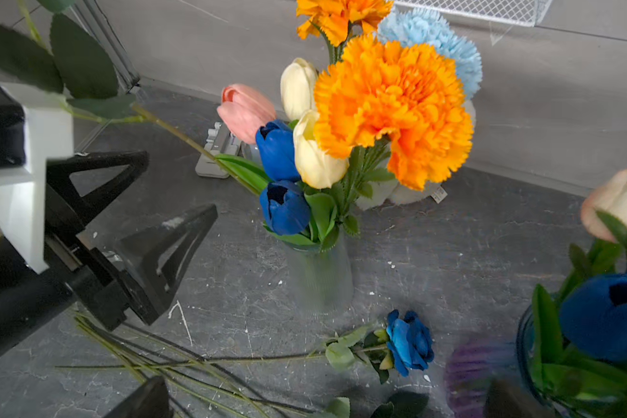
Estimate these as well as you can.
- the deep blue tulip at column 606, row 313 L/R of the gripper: Right
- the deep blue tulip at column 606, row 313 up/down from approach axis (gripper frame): Down: 28 mm
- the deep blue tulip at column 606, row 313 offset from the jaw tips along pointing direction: 59 mm
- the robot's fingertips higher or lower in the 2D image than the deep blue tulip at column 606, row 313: Lower
